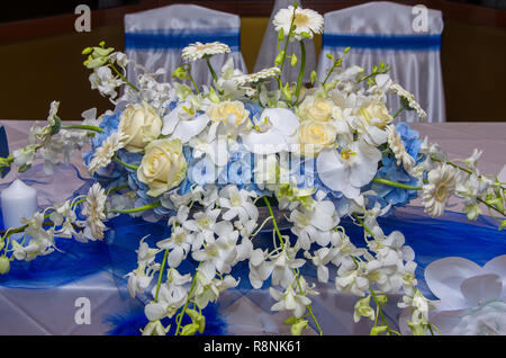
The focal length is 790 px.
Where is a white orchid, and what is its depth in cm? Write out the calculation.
Position in the image: (349, 168)
Edges: (321, 178), (380, 155)
Size in pixels = sqrt((380 - 321)**2 + (178 - 155)**2) = 63 px
True size ~ 8.8 cm
Distance from the camera = focal length * true size / size in pixels = 790 * 8.8 / 63 = 110.3 cm
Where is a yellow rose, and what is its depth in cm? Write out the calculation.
Position in the image: (162, 166)
Edges: (151, 195), (172, 140)
Size in pixels = sqrt((172 - 151)**2 + (195 - 140)**2) = 59 px
True size ~ 8.1 cm
Distance from the camera = focal length * true size / size in pixels = 790 * 8.1 / 59 = 108.5 cm
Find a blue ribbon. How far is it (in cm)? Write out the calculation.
Position in the image: (181, 38)
Edges: (125, 41), (240, 37)
Size in pixels = sqrt((240 - 125)**2 + (41 - 37)**2) = 115 px
True size ~ 39.0 cm
Distance from the camera = focal length * true size / size in pixels = 790 * 39.0 / 115 = 267.9 cm
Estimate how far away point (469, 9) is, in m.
3.666
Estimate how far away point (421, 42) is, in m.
2.750
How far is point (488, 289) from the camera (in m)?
1.114
